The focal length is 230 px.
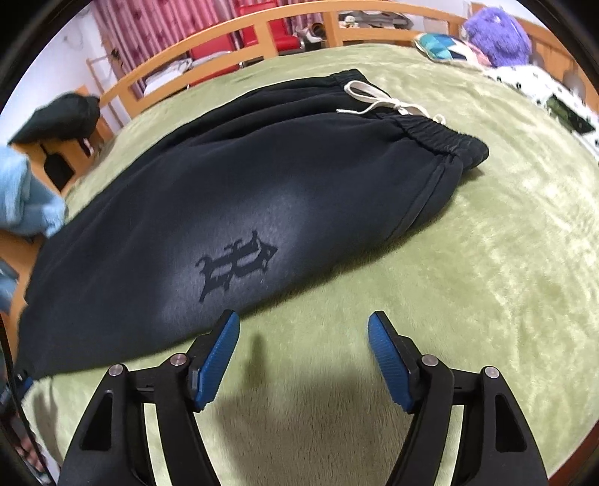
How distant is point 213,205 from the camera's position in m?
0.202

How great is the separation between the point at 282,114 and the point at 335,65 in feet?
1.513

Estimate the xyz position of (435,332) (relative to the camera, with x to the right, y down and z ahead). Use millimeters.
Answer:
(83, 49, 122)

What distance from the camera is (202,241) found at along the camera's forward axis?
7.43 inches

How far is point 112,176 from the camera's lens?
42.4 centimetres

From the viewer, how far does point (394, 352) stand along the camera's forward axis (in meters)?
0.081

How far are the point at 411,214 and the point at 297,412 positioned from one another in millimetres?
153

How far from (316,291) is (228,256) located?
0.241ft

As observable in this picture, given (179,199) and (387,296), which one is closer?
(387,296)

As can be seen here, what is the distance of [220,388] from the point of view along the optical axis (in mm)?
129

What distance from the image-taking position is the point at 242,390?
0.126m

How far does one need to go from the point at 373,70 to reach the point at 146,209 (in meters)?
0.601

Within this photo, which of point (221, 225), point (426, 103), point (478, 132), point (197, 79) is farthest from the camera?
point (197, 79)

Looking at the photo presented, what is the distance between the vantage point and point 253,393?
124mm

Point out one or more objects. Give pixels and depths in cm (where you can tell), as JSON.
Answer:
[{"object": "patterned pillow", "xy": [441, 44]}, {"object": "dark gothic logo", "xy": [237, 263], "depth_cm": 16.5}, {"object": "white drawstring", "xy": [377, 100], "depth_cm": 23.7}, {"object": "blanket", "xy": [468, 298], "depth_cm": 12.7}, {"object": "pants", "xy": [209, 201], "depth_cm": 20.3}, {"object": "purple plush toy", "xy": [498, 30]}]

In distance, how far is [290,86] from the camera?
0.320 metres

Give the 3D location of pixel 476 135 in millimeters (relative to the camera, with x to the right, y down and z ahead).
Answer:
(243, -168, 226)

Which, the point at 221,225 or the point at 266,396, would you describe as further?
the point at 221,225
